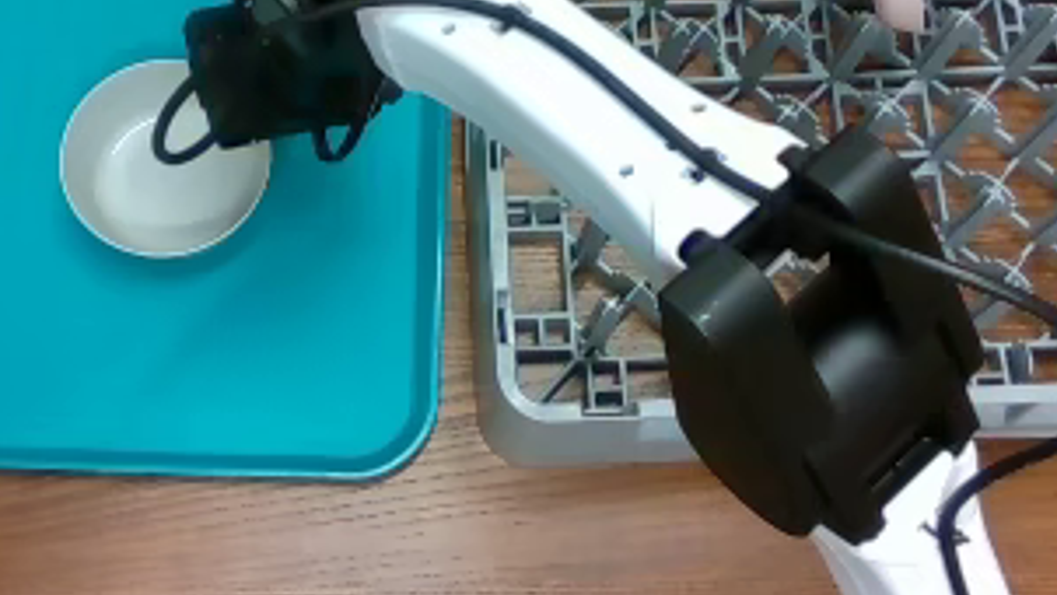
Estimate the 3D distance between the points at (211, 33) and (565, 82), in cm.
27.6
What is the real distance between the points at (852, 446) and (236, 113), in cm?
35.6
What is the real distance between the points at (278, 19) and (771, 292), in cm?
24.0
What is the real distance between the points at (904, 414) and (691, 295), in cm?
10.2
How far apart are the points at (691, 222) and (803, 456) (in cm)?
8.7
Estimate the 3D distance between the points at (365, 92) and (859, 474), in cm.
34.3
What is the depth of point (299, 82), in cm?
75.8
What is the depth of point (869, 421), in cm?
54.0
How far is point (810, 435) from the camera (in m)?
0.525
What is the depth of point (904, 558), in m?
0.579
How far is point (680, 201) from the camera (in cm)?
52.5
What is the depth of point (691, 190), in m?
0.527
